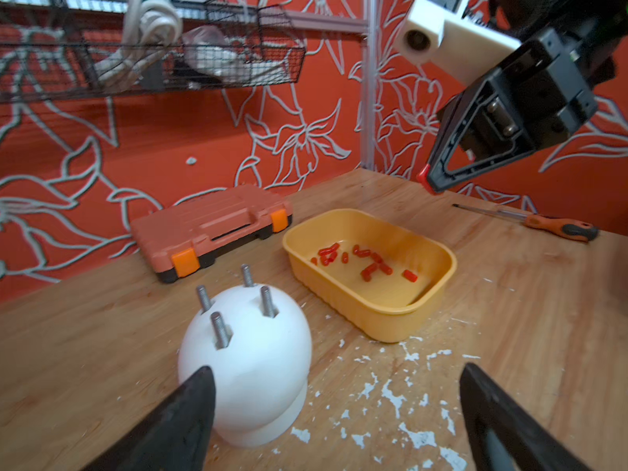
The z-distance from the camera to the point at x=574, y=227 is 44.3 cm.
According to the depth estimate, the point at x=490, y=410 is 7.3 cm from the camera.
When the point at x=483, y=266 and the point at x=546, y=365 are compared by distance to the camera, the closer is the point at x=546, y=365.
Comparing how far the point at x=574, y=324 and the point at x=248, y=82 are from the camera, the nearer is the point at x=574, y=324.
